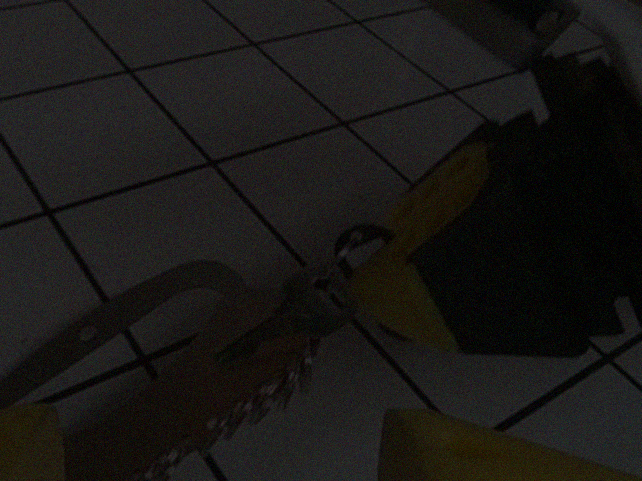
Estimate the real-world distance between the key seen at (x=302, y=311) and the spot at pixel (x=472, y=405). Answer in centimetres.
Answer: around 13.3 cm
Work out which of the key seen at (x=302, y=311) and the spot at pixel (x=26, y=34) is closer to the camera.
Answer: the key seen at (x=302, y=311)
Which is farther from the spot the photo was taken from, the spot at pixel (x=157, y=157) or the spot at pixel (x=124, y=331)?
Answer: the spot at pixel (x=157, y=157)
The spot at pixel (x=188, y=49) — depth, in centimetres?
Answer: around 51.4 cm
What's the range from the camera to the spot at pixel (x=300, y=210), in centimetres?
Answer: around 42.5 cm
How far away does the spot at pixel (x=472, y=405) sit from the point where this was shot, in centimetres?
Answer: around 36.0 cm
